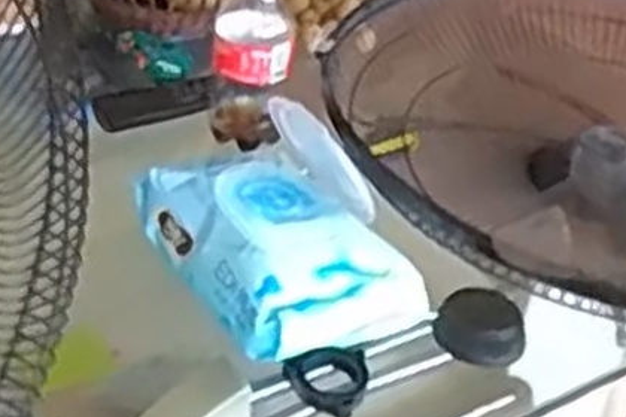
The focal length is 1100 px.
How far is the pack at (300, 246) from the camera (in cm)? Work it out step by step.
Opposite edges: (271, 99), (408, 329)
Real size ≈ 17.0 cm
Apparent size = √((408 − 271)² + (329 − 99)²) = 268 px
Distance from the camera = focal length × real size ÷ apparent size = 1100 × 17.0 ÷ 268 = 69.8 cm
